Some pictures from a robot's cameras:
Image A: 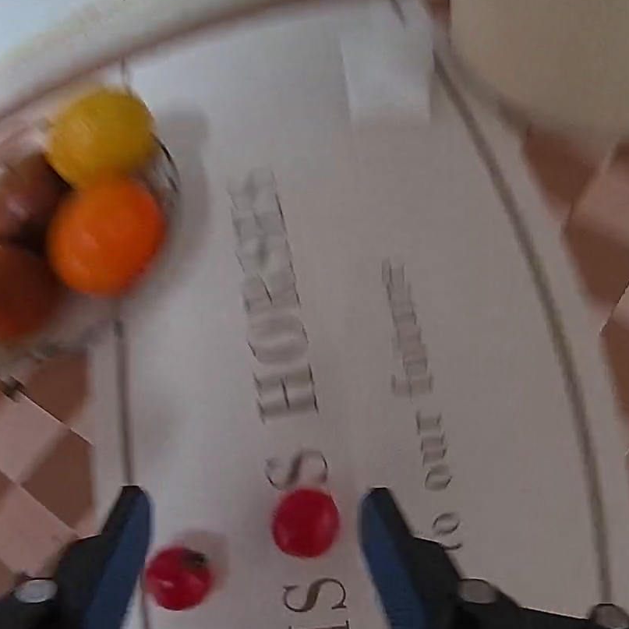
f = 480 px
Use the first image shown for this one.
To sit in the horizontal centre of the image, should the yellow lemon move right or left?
right
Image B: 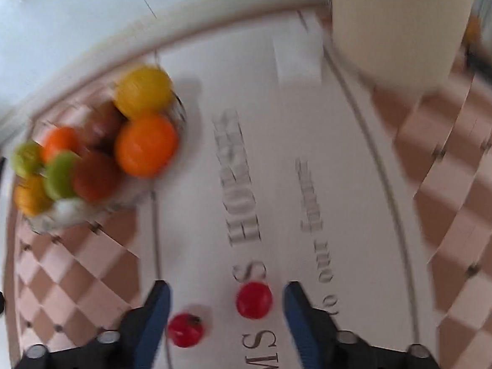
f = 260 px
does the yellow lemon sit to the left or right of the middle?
left
